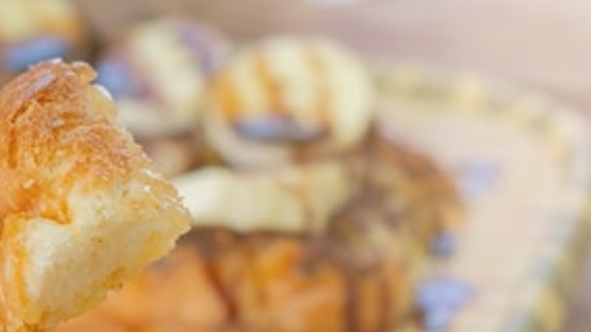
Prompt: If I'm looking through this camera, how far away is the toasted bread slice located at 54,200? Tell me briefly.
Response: Roughly 0.326 m.

